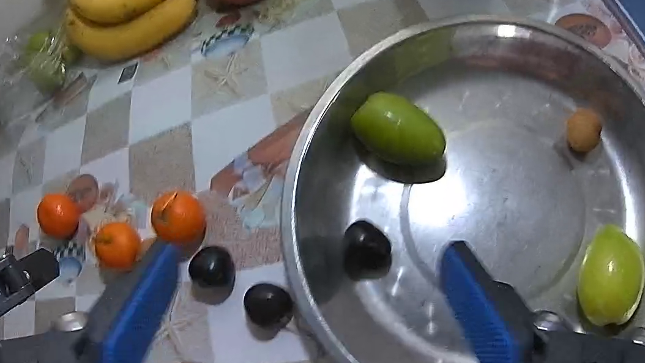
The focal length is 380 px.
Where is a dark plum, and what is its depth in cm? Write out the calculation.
Position in the image: (367, 249)
Edges: (343, 250), (391, 250)
Size in the image = 391 - 343 = 48 px
Real size: about 2.6 cm
Distance from the camera = focal length * real size / size in the image = 380 * 2.6 / 48 = 20.6 cm
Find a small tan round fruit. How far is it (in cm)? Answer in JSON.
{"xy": [584, 129], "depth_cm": 17.9}
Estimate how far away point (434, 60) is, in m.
0.230
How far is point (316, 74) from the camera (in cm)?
27.4
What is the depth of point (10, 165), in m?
0.355
